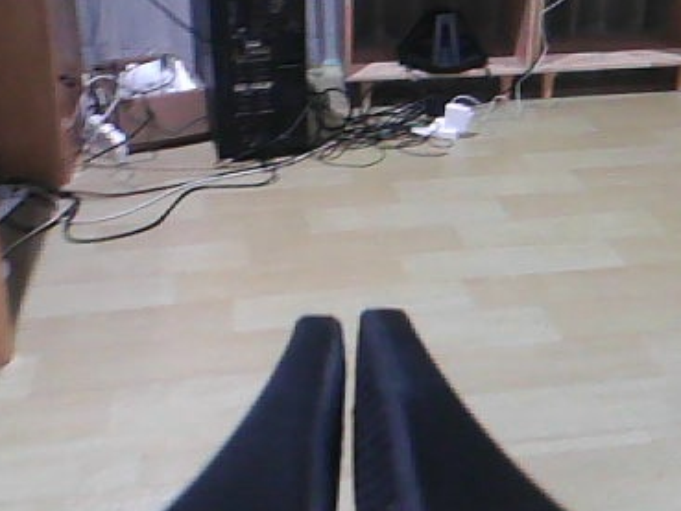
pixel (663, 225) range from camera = 212.2 centimeters
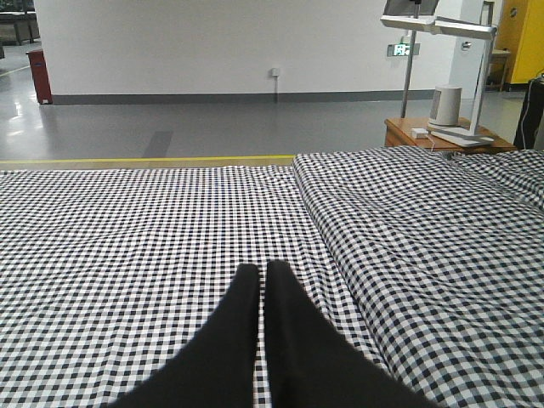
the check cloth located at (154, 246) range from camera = 99.0 centimeters
